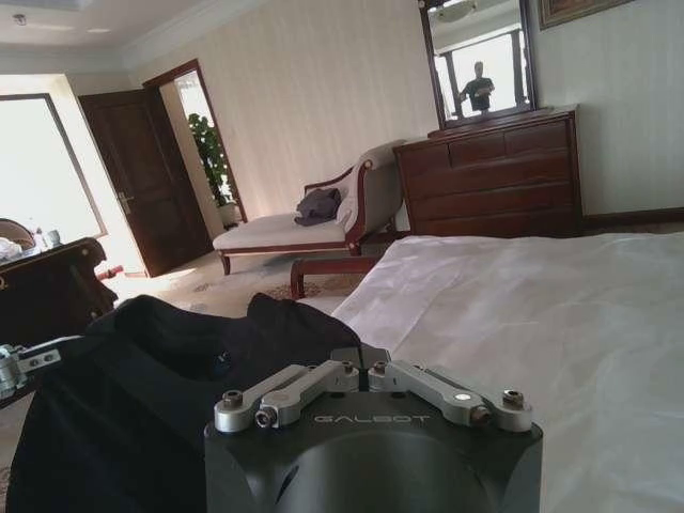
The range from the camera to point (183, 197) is 511.5 centimeters.
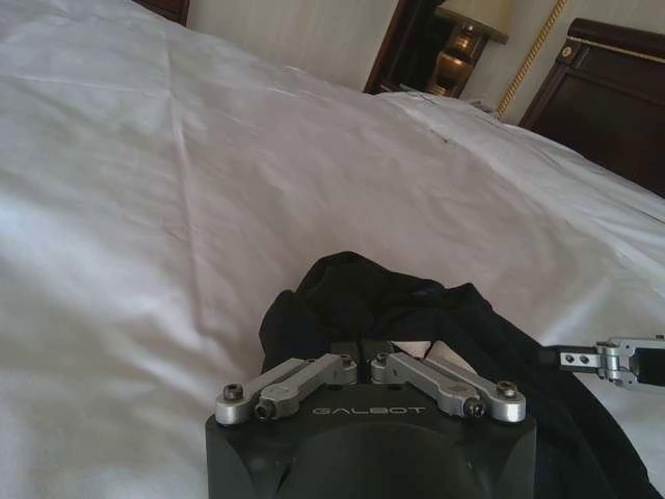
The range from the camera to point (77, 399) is 18.0 centimeters.
